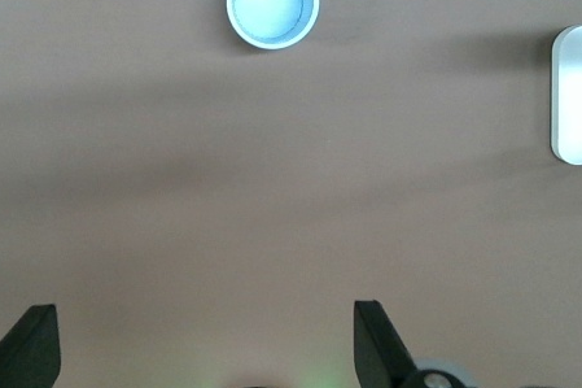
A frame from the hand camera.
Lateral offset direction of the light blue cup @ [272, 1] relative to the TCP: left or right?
right
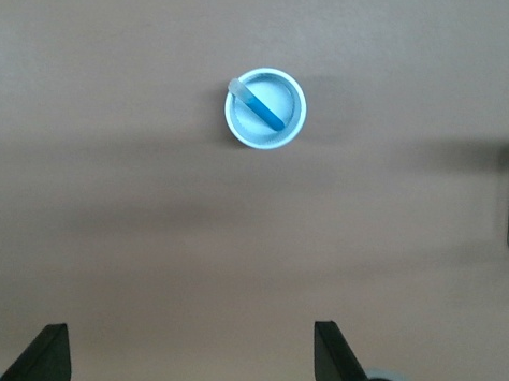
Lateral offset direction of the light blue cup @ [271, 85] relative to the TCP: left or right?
right
